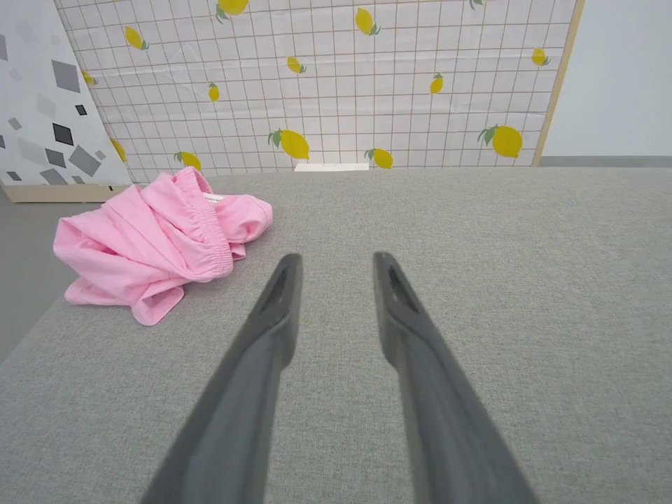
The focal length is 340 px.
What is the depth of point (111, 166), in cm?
112.6
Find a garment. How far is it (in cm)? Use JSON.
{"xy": [157, 242], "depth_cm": 29.8}
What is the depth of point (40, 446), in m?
0.23
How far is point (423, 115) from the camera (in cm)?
91.0
